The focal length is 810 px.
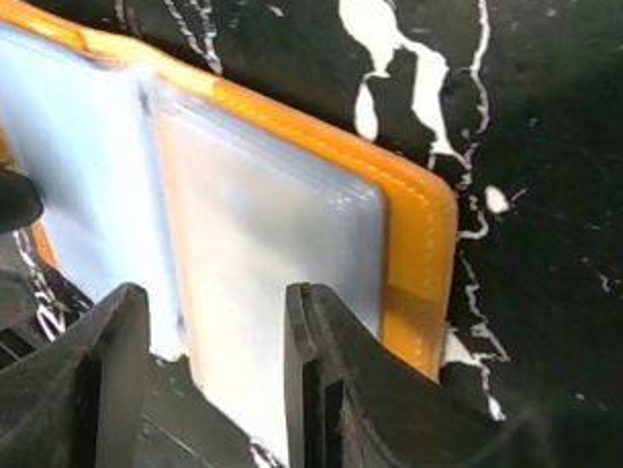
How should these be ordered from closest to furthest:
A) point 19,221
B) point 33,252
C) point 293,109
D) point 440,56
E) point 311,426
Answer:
1. point 311,426
2. point 440,56
3. point 293,109
4. point 19,221
5. point 33,252

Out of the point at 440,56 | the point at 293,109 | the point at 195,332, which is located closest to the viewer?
the point at 440,56

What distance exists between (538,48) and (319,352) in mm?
51

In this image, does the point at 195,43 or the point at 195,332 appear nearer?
the point at 195,43

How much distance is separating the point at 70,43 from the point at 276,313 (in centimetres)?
8.0

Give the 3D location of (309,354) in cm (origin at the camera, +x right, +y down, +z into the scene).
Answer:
(0.0, 1.6, 10.6)

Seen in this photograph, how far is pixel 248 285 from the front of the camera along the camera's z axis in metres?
0.175

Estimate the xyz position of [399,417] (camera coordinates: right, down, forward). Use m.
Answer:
(0.009, 0.019, 0.083)

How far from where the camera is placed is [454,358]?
157 mm

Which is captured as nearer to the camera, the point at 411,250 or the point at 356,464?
the point at 356,464

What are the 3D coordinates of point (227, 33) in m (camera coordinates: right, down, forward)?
(-0.017, -0.039, 0.156)

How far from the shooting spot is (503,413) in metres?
0.155

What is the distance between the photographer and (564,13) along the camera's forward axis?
10.5 cm

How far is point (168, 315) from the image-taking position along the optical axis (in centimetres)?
21.6

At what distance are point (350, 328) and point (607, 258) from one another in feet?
0.128

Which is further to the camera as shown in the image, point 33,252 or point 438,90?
point 33,252

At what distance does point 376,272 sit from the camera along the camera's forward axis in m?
0.146

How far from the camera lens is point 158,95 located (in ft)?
0.555

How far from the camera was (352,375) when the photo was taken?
0.096 meters

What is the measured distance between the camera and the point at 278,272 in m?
0.164

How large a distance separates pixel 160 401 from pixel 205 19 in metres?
0.168

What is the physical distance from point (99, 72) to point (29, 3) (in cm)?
5.2

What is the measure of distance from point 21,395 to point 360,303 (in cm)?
7.5
